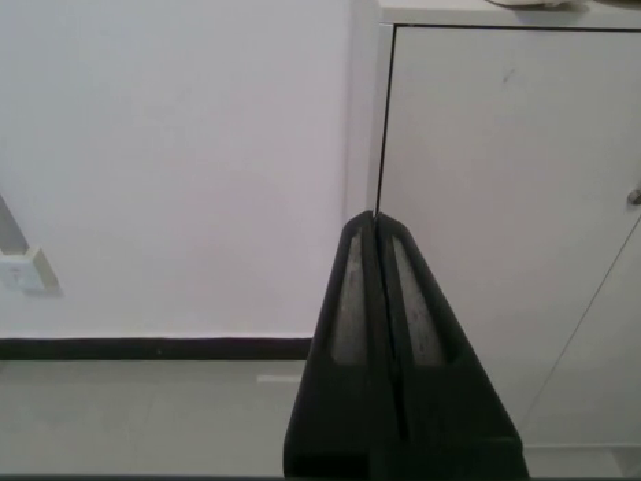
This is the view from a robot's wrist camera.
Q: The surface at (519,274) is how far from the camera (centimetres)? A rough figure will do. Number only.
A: 48
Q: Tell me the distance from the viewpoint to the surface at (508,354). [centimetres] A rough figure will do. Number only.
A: 57
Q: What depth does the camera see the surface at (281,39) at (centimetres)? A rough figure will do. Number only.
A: 61
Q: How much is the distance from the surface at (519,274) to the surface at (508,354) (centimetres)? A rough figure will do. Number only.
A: 15
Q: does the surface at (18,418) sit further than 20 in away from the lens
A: yes
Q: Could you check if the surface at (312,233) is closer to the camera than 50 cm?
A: no
